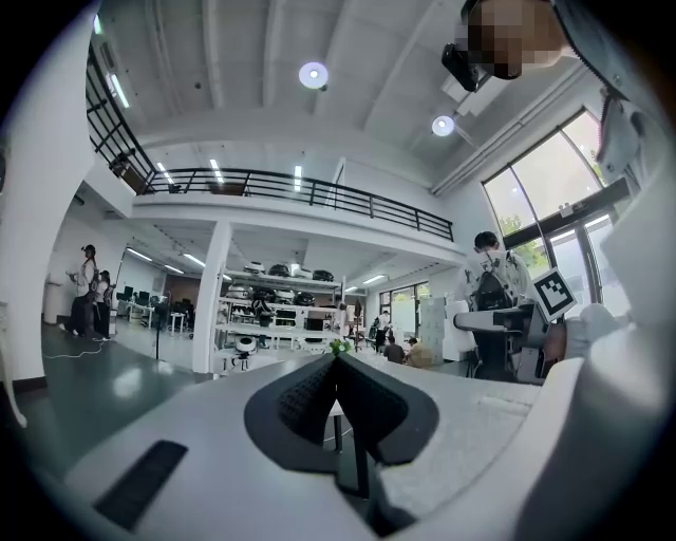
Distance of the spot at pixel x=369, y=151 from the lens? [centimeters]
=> 368.7 cm
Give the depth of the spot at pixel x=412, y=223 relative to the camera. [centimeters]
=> 351.3 cm
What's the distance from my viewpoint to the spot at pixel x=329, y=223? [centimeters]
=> 265.9 cm
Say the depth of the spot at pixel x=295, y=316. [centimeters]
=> 688.1 cm
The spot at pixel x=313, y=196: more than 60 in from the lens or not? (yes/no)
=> yes
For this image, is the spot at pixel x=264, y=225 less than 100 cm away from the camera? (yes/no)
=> no
